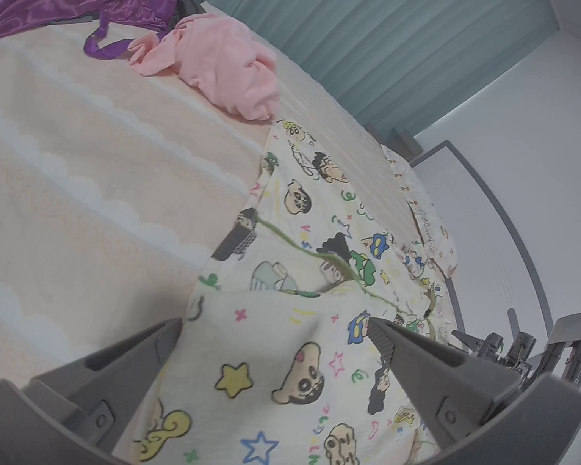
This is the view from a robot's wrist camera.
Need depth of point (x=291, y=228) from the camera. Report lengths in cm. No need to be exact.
Somewhere near 19 cm.
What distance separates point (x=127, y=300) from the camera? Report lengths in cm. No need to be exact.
Approximately 8 cm.
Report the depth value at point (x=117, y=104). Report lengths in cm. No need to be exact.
11 cm from the camera.
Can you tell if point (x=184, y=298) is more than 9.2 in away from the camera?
no
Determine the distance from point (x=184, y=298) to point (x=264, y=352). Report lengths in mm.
59 mm
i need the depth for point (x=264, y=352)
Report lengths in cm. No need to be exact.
Estimated at 11 cm.
